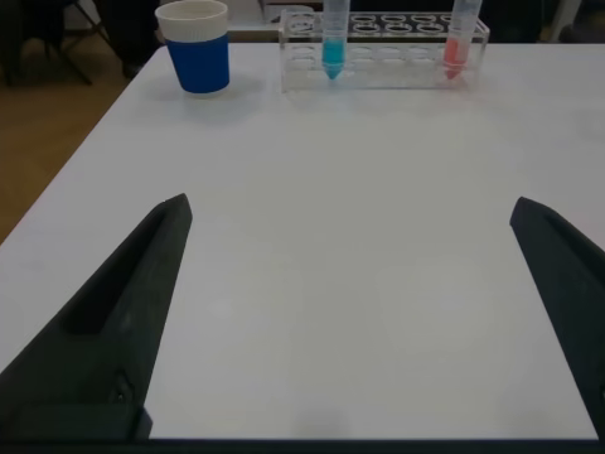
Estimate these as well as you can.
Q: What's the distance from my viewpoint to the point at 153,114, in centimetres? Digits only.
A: 46.0
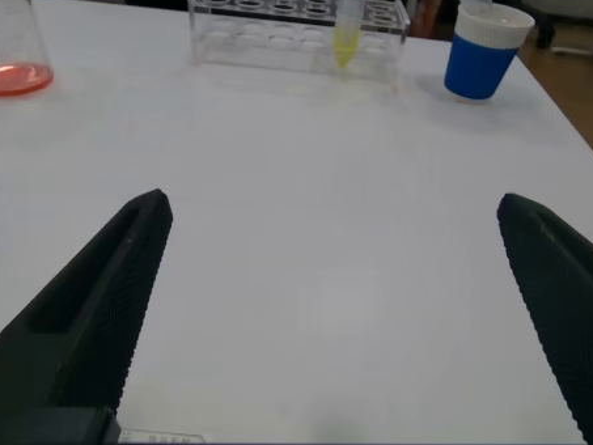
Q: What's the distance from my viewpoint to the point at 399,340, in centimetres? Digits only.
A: 25.5
